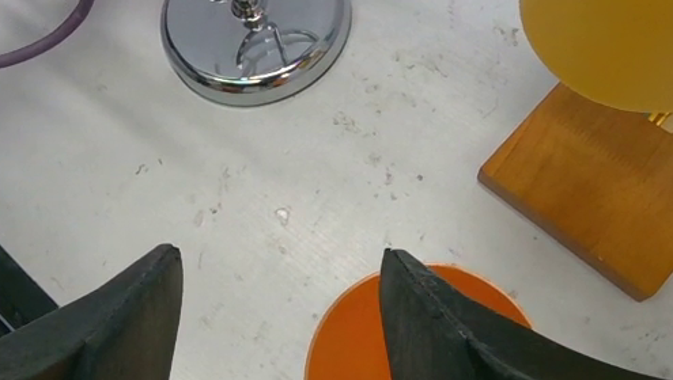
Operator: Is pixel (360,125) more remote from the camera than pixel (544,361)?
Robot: yes
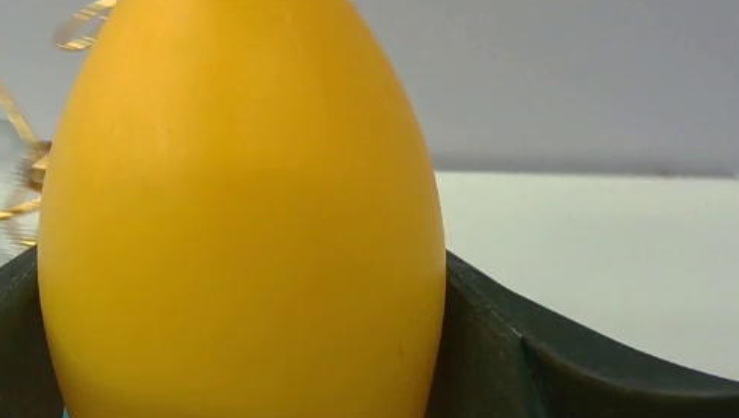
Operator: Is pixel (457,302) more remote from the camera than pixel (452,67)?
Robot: no
